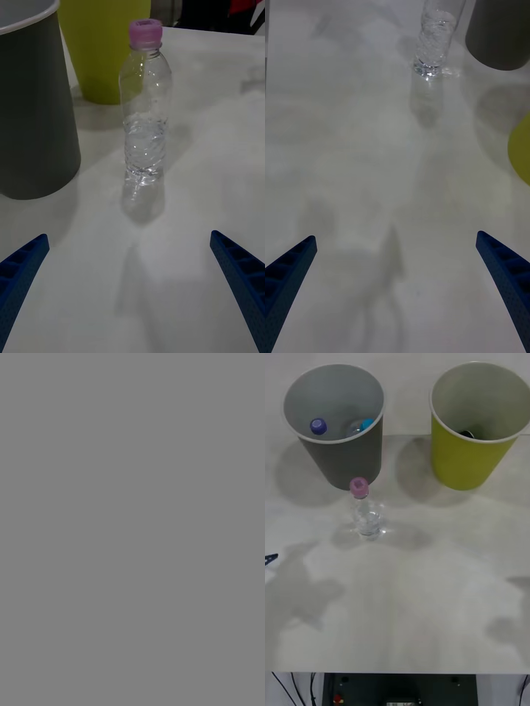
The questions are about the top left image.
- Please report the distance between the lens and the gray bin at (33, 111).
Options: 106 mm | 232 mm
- 232 mm
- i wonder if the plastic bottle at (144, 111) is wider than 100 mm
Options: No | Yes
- No
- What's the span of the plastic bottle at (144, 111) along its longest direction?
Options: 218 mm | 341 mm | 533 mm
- 218 mm
